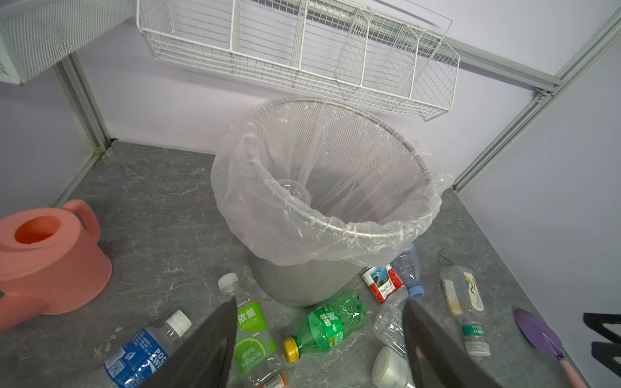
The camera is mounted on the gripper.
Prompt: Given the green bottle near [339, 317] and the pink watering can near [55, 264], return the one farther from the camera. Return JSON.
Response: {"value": "green bottle"}

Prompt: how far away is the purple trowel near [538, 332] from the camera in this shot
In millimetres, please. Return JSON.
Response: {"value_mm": 511}

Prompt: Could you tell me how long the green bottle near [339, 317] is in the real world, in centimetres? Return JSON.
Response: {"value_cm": 15.8}

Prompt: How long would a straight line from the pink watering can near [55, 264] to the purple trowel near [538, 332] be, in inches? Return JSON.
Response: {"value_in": 35.7}

